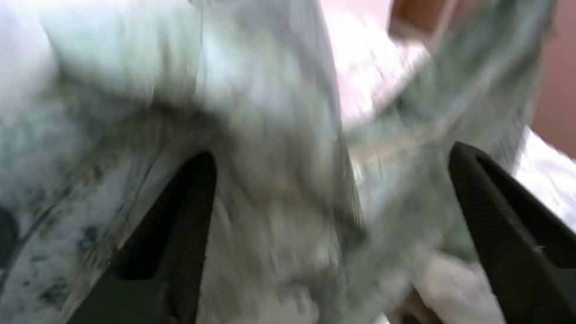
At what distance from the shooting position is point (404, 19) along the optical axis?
2.478 metres

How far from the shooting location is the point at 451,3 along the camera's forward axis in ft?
7.586

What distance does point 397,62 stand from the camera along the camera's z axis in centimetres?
177.7

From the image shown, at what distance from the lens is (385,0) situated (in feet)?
7.233

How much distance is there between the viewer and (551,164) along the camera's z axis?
54.71 inches

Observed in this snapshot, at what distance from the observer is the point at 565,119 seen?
7.596ft

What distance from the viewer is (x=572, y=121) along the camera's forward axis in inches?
90.67

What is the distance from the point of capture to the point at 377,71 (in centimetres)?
162.7

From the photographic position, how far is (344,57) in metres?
1.652

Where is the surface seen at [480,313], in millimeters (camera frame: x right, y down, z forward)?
(577, 453, 1111)
